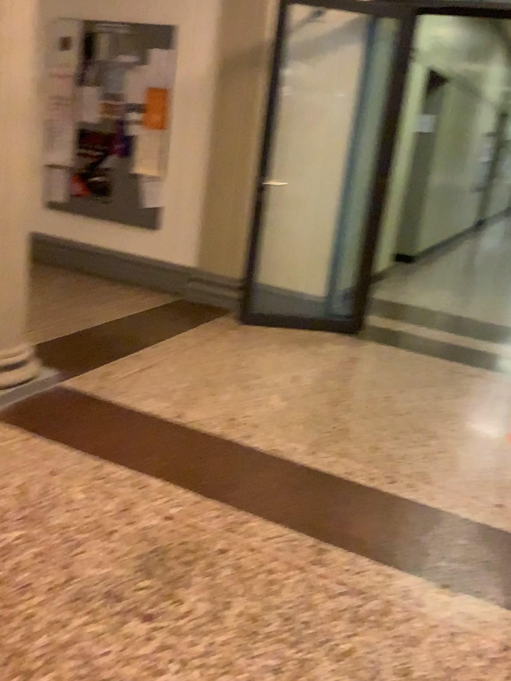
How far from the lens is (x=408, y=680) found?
1.99 metres

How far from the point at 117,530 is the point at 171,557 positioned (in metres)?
0.23

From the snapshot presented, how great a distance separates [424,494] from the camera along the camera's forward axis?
3.05m

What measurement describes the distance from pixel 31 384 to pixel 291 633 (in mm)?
1997

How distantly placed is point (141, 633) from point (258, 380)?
218cm

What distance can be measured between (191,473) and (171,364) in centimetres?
131

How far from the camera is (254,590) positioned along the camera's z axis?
89.3 inches

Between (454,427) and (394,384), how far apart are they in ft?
1.97

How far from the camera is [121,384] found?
12.4ft

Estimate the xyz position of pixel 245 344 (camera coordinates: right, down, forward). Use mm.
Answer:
(-71, 24, 4697)

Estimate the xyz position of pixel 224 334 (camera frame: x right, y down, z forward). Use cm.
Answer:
(-21, -4, 485)

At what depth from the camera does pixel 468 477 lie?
3251mm

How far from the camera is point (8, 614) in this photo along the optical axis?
2.01 meters

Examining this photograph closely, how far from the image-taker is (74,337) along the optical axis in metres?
4.39

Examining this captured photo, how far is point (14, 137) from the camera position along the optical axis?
3080 millimetres

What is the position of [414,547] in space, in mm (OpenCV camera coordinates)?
(578, 751, 2636)

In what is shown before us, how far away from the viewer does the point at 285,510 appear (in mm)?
2762
